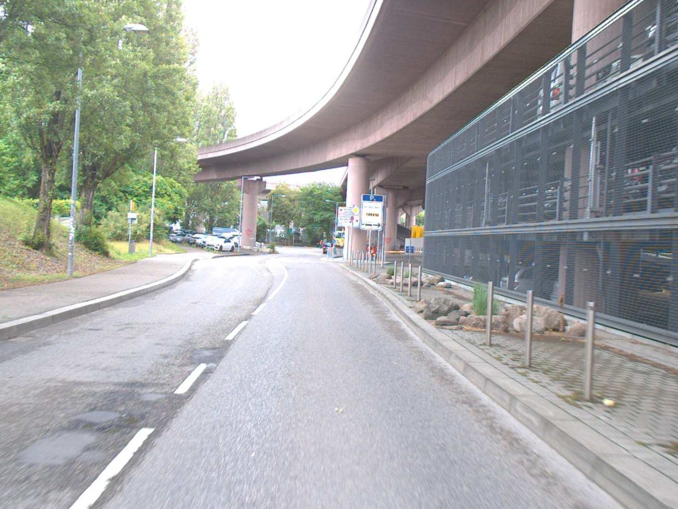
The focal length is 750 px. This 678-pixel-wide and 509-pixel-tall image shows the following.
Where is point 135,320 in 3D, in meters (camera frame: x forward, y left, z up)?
(14.75, 3.98, -1.23)

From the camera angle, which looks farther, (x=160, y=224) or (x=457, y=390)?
(x=160, y=224)

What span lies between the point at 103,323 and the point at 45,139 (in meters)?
18.0

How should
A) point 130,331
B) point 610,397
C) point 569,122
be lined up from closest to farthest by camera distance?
point 610,397 → point 130,331 → point 569,122

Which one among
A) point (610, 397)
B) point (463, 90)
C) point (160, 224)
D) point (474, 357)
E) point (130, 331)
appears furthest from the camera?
point (160, 224)

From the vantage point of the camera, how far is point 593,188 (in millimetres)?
15765

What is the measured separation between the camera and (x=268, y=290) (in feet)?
82.1

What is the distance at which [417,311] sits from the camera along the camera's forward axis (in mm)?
16275

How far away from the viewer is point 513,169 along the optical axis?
22.0 m

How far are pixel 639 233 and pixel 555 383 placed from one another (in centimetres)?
640

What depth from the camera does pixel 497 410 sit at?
733 cm

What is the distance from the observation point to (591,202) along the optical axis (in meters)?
15.7

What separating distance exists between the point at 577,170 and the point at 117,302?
11.1 metres

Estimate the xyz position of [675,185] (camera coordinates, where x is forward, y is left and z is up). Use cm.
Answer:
(1214, -542, 105)

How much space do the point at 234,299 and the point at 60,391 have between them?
1290 cm

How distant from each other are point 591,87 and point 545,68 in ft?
11.9

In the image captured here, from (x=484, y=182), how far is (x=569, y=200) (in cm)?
896

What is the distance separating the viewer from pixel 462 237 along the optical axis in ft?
96.6

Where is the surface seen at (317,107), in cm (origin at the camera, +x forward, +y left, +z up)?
(6120, 174, 1137)

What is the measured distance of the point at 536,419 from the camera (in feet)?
21.8

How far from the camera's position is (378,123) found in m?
57.0

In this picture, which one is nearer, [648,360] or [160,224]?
[648,360]
